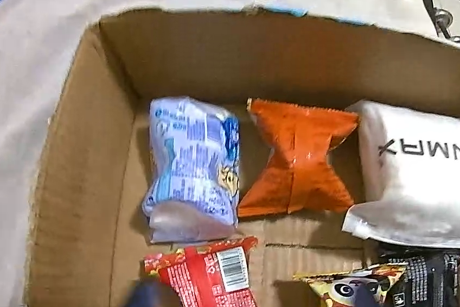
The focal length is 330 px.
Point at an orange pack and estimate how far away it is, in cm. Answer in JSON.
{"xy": [298, 157], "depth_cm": 21.8}
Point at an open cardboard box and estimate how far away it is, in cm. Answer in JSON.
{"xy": [75, 174], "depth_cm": 18.5}
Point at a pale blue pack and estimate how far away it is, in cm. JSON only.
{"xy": [192, 168], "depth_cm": 21.6}
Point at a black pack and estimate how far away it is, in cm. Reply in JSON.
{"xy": [433, 299], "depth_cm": 22.3}
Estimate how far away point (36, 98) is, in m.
0.259
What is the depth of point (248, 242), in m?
0.245
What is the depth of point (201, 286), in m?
0.213
